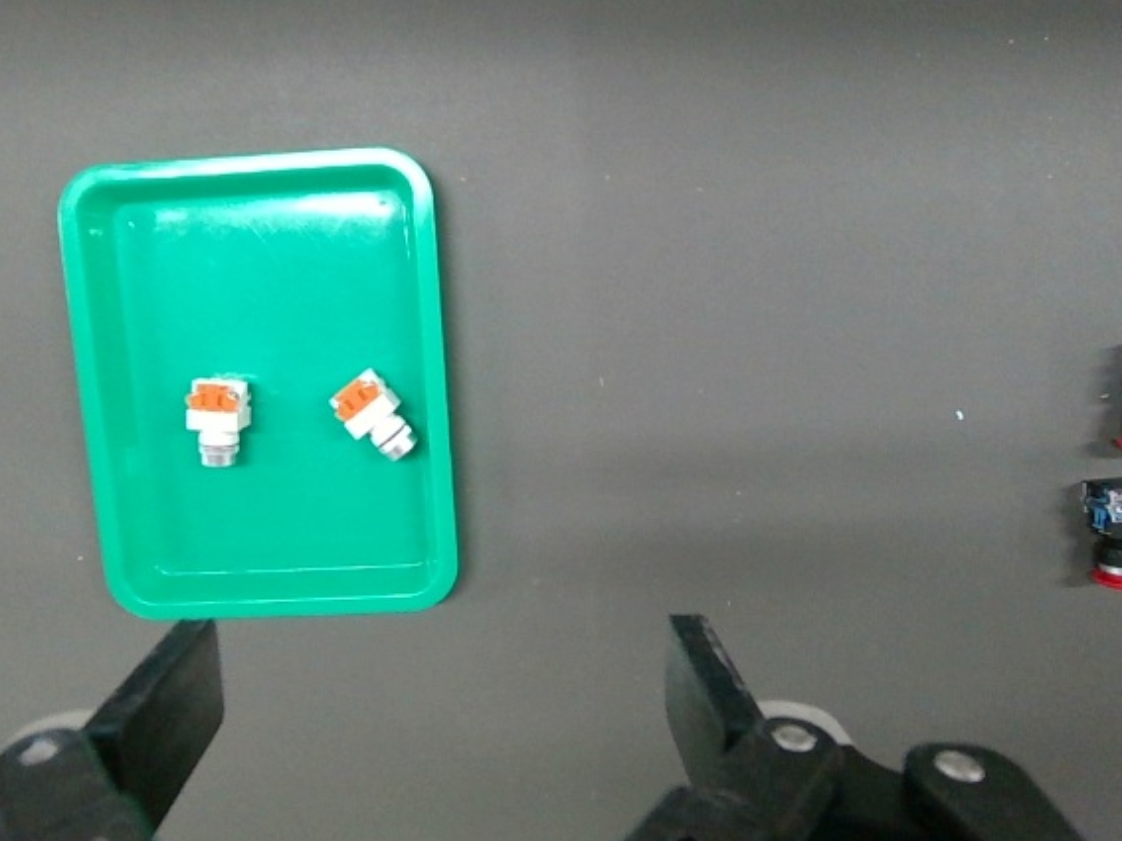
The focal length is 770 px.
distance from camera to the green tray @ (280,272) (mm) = 561
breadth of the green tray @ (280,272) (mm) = 264
